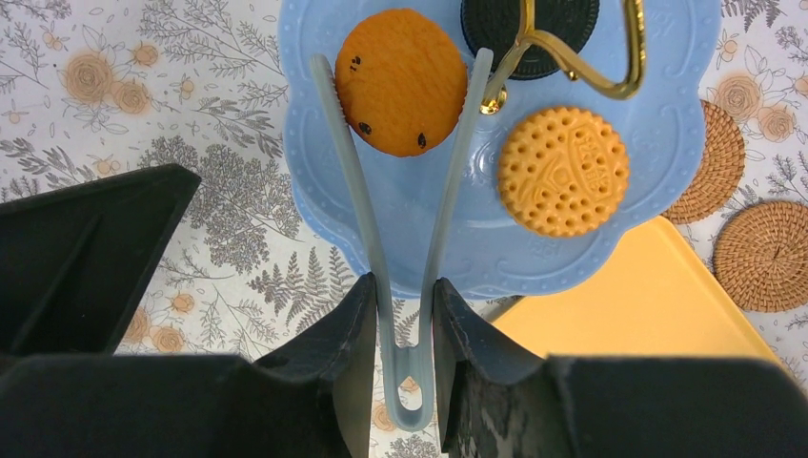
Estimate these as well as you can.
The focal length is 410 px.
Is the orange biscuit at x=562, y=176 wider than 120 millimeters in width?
No
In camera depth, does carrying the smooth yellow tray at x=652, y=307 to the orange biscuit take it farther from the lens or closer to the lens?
Closer
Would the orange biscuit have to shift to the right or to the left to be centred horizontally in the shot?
Left
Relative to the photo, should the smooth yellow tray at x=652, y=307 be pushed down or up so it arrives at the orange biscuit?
Up
